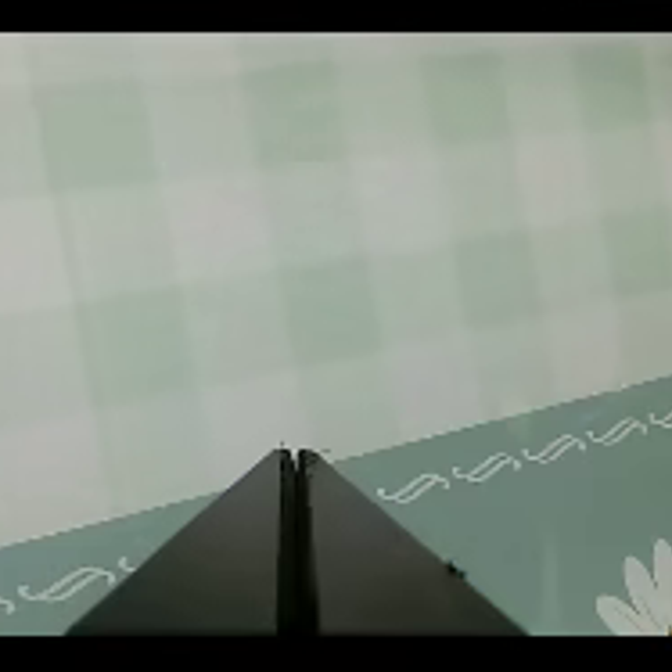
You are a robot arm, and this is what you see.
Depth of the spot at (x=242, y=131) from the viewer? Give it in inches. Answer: Approx. 13.1 inches
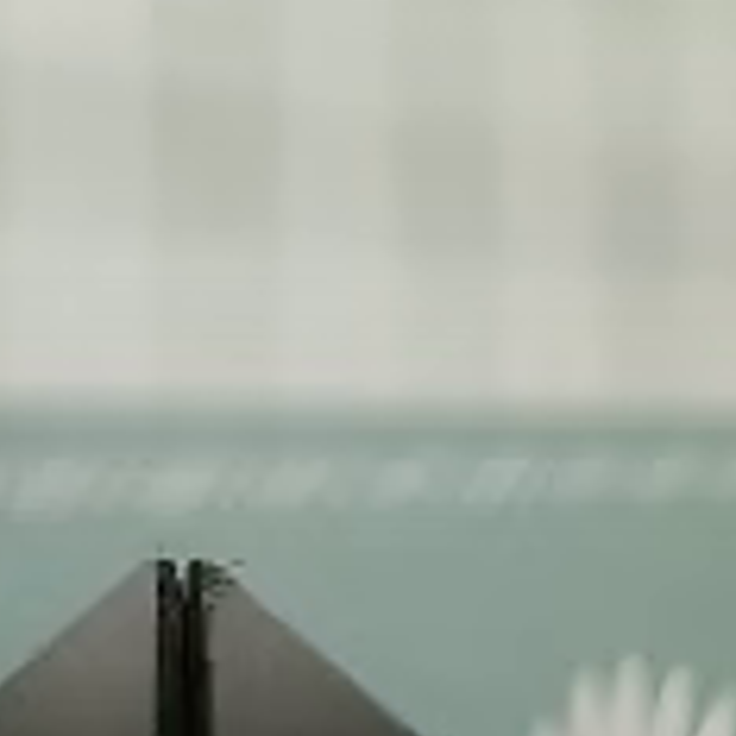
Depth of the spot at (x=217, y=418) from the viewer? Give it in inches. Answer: Approx. 15.2 inches
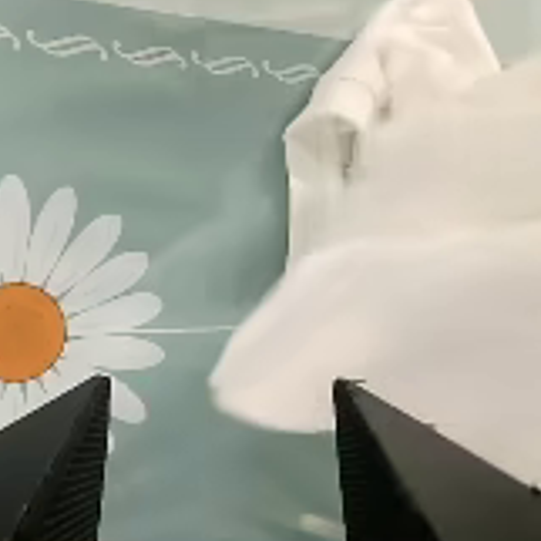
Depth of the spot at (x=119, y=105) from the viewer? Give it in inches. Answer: Approx. 13.0 inches
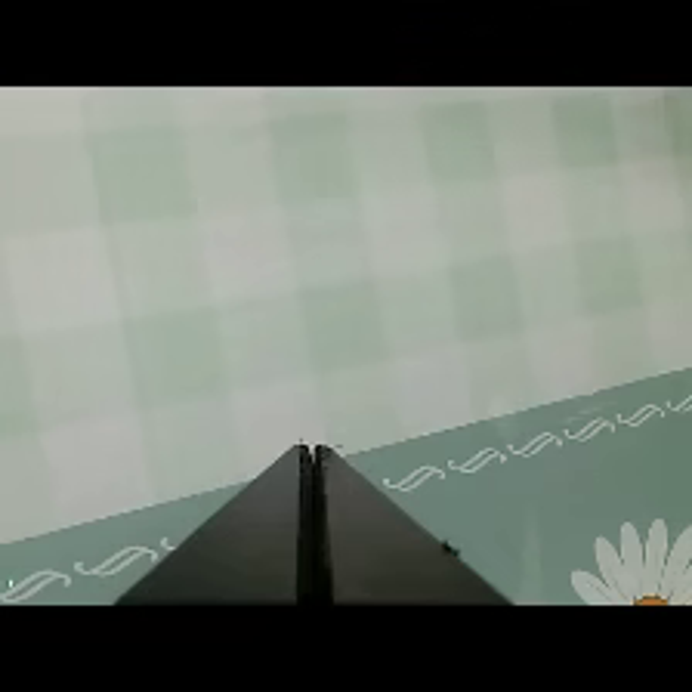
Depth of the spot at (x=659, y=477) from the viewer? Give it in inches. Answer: Approx. 16.0 inches
